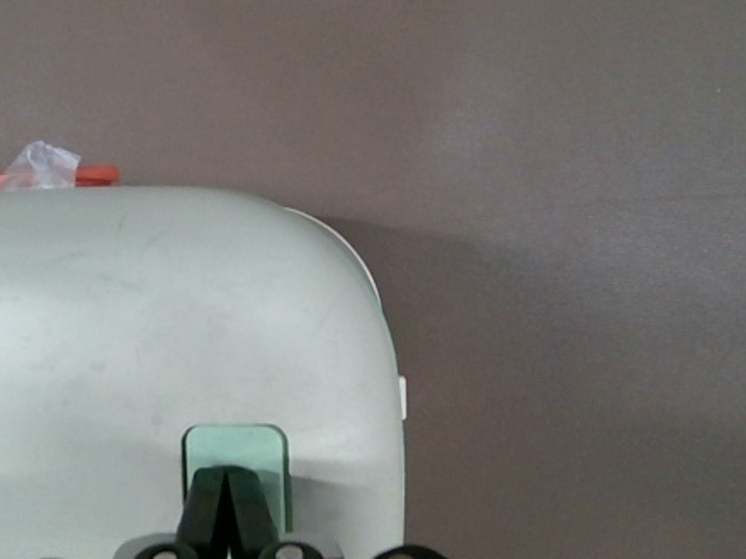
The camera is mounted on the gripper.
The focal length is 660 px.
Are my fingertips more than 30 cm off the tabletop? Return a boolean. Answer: false
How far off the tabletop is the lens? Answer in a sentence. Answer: The camera is at 33.3 cm.
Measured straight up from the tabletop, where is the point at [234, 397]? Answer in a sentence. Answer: Its height is 18.1 cm.
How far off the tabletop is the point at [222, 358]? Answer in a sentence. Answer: Its height is 18.1 cm.
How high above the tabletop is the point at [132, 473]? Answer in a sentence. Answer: Its height is 18.3 cm.
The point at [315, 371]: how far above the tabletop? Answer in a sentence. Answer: Its height is 17.7 cm.
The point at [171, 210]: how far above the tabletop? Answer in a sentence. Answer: Its height is 16.5 cm.
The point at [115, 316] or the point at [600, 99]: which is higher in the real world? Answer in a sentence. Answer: The point at [115, 316] is higher.
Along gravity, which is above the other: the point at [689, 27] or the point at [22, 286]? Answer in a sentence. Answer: It's the point at [22, 286].
